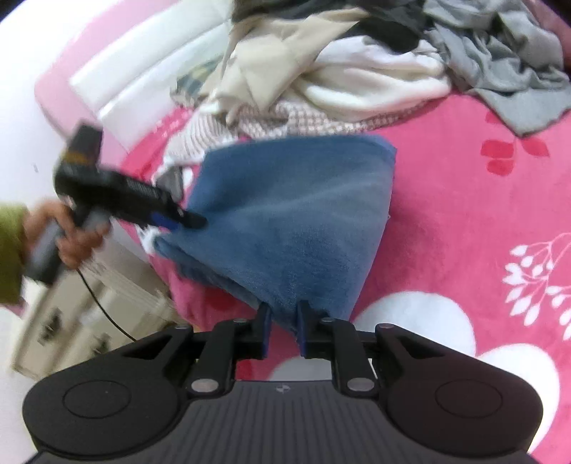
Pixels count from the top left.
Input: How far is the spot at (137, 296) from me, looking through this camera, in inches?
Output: Estimated at 26 inches.
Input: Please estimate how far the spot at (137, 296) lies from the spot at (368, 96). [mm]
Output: It comes to 730 millimeters.
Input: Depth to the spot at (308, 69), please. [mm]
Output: Its depth is about 324 millimeters.
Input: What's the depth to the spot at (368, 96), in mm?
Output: 321 millimeters from the camera.
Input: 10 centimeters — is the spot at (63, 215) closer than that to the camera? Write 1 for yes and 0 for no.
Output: 0
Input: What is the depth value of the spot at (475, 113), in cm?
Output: I'd estimate 28 centimeters.
